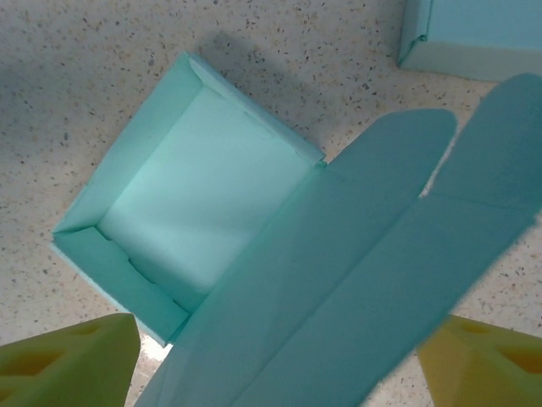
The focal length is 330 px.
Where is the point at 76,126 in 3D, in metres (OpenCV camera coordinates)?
(-0.147, -0.060, 0.247)

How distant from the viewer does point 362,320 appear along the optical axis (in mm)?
72

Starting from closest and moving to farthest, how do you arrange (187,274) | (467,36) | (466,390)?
(466,390) → (467,36) → (187,274)

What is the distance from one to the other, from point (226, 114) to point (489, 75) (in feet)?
0.572

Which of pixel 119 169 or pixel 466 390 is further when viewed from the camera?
pixel 119 169

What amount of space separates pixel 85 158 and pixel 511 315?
323 mm

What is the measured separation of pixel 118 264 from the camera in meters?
0.231

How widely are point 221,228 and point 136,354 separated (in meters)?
0.147

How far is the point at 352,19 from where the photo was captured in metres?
0.225

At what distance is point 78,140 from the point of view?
9.74 inches

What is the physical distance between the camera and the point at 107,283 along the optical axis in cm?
21.0

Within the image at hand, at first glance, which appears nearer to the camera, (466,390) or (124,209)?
(466,390)

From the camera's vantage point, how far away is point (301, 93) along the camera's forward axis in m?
0.230

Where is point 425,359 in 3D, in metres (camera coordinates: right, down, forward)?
(0.042, 0.042, 0.090)

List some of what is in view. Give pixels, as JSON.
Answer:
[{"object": "raised lid", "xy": [356, 254]}]

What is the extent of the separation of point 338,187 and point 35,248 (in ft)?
0.793

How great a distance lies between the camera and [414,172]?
0.343ft

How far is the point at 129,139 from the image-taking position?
0.687ft
